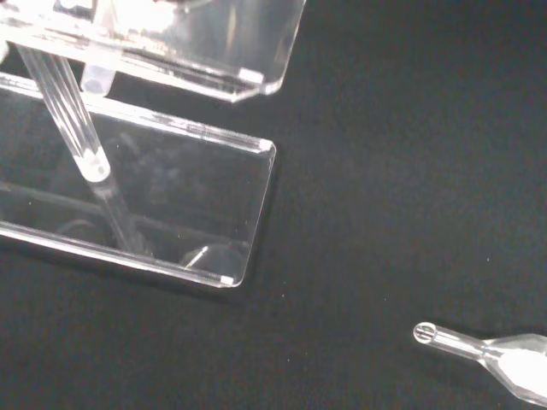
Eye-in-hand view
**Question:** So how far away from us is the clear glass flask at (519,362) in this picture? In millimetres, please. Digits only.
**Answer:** 289

